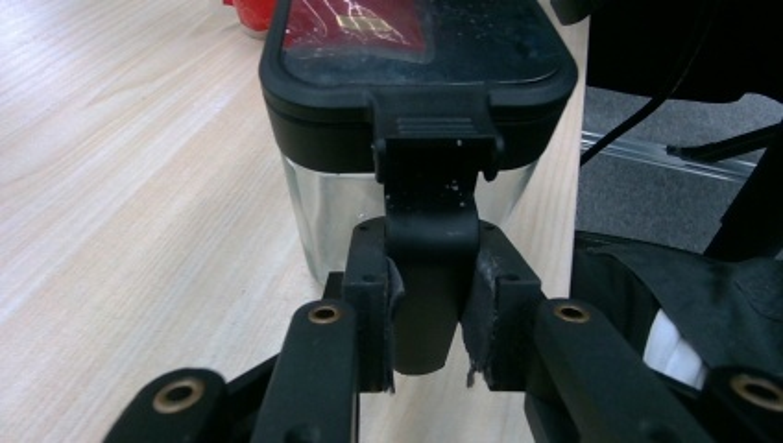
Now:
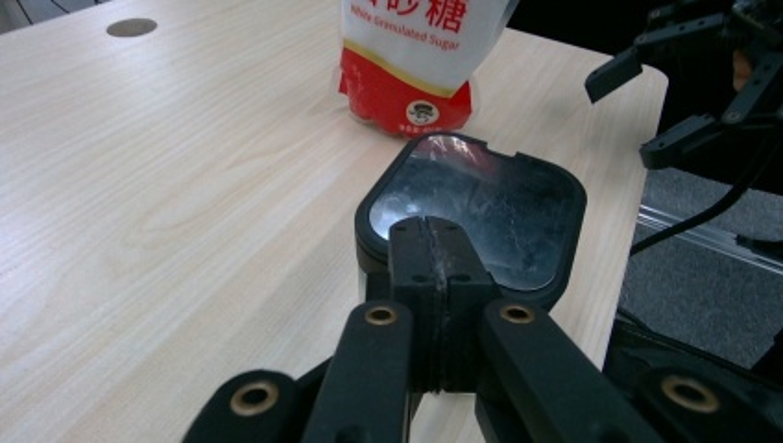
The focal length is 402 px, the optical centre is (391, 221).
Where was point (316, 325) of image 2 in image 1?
[218, 266]
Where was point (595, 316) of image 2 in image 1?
[555, 202]
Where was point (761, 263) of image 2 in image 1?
[690, 168]
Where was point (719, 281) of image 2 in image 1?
[656, 191]
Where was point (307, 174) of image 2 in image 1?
[194, 99]
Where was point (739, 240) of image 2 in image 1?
[669, 150]
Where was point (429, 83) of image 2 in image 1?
out of view
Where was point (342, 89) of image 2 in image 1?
[227, 1]
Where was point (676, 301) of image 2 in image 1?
[622, 216]
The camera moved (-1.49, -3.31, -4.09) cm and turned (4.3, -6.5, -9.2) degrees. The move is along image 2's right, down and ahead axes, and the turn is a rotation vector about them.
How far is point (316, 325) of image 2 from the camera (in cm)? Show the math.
Same point in image 1: (218, 266)
Lens distortion: small
Without the rotation = (218, 266) rotated by (-4.3, 6.5, 9.2) degrees = (261, 270)
Shift in x = 261 − 316 = -55 px
Pixels from centre = 261 − 391 = -130 px
Depth = (focal length × move right − pixels from centre × move ahead) ÷ shift = (402 × (-1.49) − (-130) × (-4.09)) ÷ (-55) = (-598.98 − 531.7) ÷ (-55) = -1130.68 ÷ (-55) = 20.6 cm
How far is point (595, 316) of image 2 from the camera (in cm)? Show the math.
Same point in image 1: (555, 202)
Lens distortion: small
Without the rotation = (555, 202) rotated by (-4.3, 6.5, 9.2) degrees = (610, 264)
Shift in y = 264 − 316 = -52 px
Pixels from centre = 264 − 221 = 43 px
Depth = (focal length × move down − pixels from centre × move ahead) ÷ shift = (402 × (-3.31) − 43 × (-4.09)) ÷ (-52) = (-1330.62 − (-175.87)) ÷ (-52) = -1154.75 ÷ (-52) = 22.2 cm
